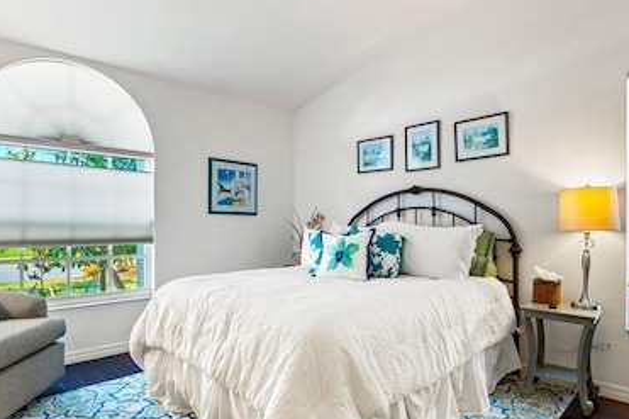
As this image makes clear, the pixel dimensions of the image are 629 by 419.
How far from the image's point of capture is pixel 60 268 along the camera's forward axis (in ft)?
10.7

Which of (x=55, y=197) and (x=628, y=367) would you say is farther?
(x=55, y=197)

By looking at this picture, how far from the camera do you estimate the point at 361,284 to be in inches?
101

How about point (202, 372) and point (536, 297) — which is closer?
point (202, 372)

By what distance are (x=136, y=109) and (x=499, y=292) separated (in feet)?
11.3

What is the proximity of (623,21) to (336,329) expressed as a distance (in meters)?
2.90

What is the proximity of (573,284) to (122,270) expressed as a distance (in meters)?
3.78

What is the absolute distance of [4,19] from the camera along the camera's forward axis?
271 cm

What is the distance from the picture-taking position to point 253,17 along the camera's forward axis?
10.5 ft

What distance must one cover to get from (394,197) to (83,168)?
2896 mm

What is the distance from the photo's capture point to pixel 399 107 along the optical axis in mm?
3934

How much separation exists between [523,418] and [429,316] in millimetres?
983

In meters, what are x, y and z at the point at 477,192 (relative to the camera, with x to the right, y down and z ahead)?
(1.37, -0.13, 3.42)

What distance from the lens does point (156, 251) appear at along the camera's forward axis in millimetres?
3650

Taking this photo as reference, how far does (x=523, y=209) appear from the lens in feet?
10.4

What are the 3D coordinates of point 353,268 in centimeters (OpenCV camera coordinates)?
(27, 45, 288)

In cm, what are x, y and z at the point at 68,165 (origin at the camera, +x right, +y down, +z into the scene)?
(-214, -37, 327)

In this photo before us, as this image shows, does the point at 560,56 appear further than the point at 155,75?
No

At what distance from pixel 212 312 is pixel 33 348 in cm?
121

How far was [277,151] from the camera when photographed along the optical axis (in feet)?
15.6

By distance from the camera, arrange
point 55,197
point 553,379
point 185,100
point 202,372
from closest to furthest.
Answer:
1. point 202,372
2. point 553,379
3. point 55,197
4. point 185,100

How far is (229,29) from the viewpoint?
129 inches

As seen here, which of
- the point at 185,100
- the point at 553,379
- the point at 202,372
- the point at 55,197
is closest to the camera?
the point at 202,372
